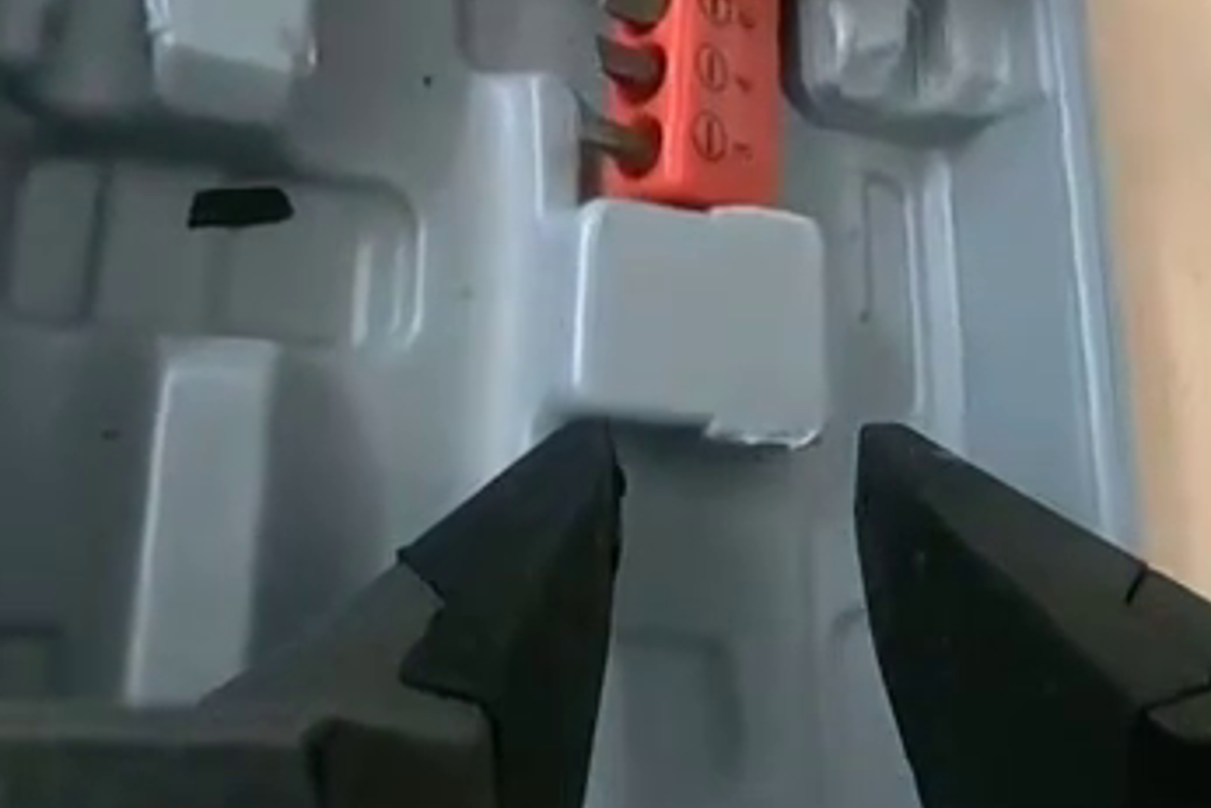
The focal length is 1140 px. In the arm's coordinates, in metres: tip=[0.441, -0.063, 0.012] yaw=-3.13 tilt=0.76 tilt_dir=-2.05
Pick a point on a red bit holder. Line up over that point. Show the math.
Red bit holder: pixel (701, 15)
Spot straight below the gripper: (676, 479)
Error right in the picture ≈ -0.001 m
Error up in the picture ≈ 0.048 m
Picture right, in the arm's axes = (cos(yaw), sin(yaw)) = (cos(-3.13), sin(-3.13)) = (-1.000, -0.012)
Picture up, in the arm's axes = (-sin(yaw), cos(yaw)) = (0.012, -1.000)
Move = error right × picture right + error up × picture up = -0.001 × (-1.000, -0.012) + 0.048 × (0.012, -1.000) = (0.002, -0.048) m
Target = tip + move = (0.441, -0.063) + (0.002, -0.048) = (0.443, -0.111) m
Distance to move = √(0.002² + (-0.048)²) = 0.048 m
Already lined up (within 0.02 m)? 0.048 ≥ 0.02, so no
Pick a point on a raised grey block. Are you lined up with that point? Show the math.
Raised grey block: pixel (698, 313)
Spot straight below the gripper: (676, 479)
Error right in the picture ≈ -0.003 m
Error up in the picture ≈ 0.015 m
Picture right, in the arm's axes = (cos(yaw), sin(yaw)) = (cos(-3.13), sin(-3.13)) = (-1.000, -0.012)
Picture up, in the arm's axes = (-sin(yaw), cos(yaw)) = (0.012, -1.000)
Move = error right × picture right + error up × picture up = -0.003 × (-1.000, -0.012) + 0.015 × (0.012, -1.000) = (0.003, -0.015) m
Target = tip + move = (0.441, -0.063) + (0.003, -0.015) = (0.444, -0.078) m
Distance to move = √(0.003² + (-0.015)²) = 0.015 m
Lined up (within 0.02 m)? 0.015 < 0.02, so yes
